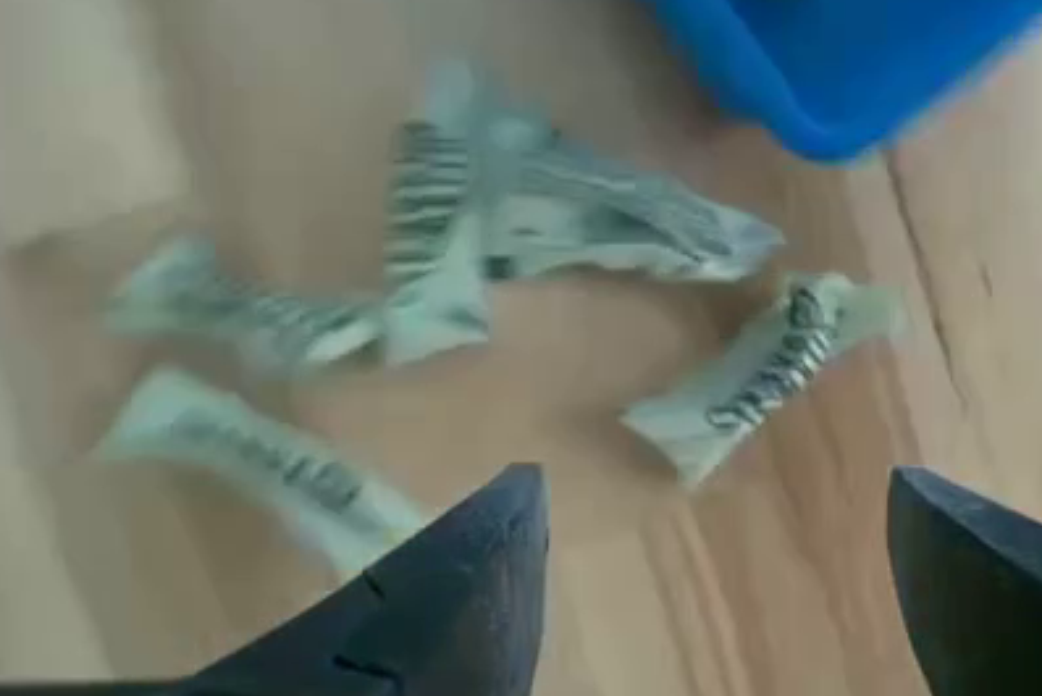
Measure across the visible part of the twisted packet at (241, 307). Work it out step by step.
True size ~ 4.5 cm
Edges: (130, 278), (369, 341)
Apparent size = sqrt((369 - 130)**2 + (341 - 278)**2) = 247 px
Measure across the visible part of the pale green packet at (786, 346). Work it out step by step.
True size ~ 5.2 cm
Edges: (659, 446), (864, 287)
Apparent size = sqrt((864 - 659)**2 + (446 - 287)**2) = 259 px
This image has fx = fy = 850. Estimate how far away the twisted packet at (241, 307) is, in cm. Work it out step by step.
Depth = focal length * true size / apparent size = 850 * 4.5 / 247 = 15.5 cm
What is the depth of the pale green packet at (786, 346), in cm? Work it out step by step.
Depth = focal length * true size / apparent size = 850 * 5.2 / 259 = 17.1 cm
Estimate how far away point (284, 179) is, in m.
0.158
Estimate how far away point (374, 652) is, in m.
0.062
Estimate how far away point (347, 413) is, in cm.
16.0
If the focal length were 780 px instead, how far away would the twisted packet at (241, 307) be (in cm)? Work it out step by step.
Depth = focal length * true size / apparent size = 780 * 4.5 / 247 = 14.2 cm
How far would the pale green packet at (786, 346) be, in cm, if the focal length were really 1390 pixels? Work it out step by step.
Depth = focal length * true size / apparent size = 1390 * 5.2 / 259 = 27.9 cm
